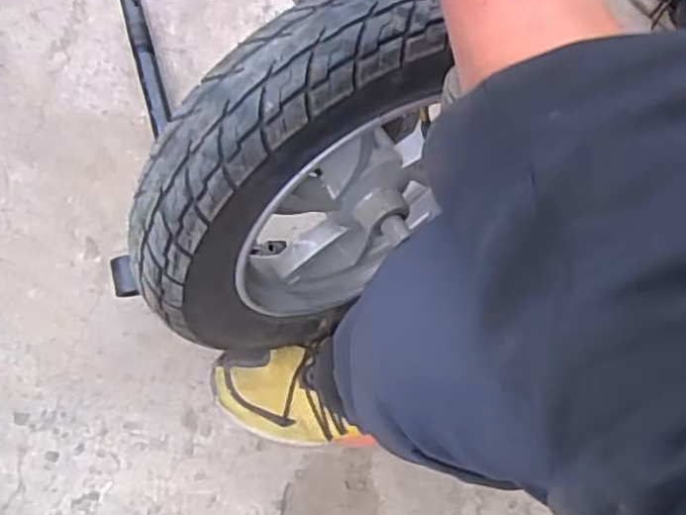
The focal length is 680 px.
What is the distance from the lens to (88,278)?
77.2cm

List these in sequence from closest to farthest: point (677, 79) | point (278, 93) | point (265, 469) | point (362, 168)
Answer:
point (677, 79) < point (278, 93) < point (362, 168) < point (265, 469)

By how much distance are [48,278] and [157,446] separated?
0.737ft

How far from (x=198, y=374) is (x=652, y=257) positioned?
61.8 cm

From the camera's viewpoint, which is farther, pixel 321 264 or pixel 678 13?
pixel 678 13

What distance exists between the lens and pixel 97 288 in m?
0.769

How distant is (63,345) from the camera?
0.756 metres

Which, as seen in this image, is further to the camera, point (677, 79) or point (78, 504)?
point (78, 504)

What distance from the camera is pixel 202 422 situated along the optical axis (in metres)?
0.735

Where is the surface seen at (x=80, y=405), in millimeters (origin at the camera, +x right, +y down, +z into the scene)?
(-278, 157, 736)

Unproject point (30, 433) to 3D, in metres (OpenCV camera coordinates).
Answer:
(-0.327, 0.184, 0.728)

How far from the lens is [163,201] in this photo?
17.07 inches

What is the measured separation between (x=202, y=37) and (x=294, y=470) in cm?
52.0

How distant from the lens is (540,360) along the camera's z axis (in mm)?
211

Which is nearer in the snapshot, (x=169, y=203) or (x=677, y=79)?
(x=677, y=79)

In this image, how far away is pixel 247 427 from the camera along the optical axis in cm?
71.0

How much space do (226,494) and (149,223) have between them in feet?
1.233

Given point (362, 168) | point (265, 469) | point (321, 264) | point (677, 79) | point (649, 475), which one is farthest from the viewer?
point (265, 469)

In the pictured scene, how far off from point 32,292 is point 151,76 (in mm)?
275

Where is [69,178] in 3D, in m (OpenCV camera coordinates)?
(-0.314, -0.091, 0.801)

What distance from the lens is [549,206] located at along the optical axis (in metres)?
0.202

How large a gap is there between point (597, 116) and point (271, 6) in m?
0.715

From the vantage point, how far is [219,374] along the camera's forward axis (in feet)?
2.306
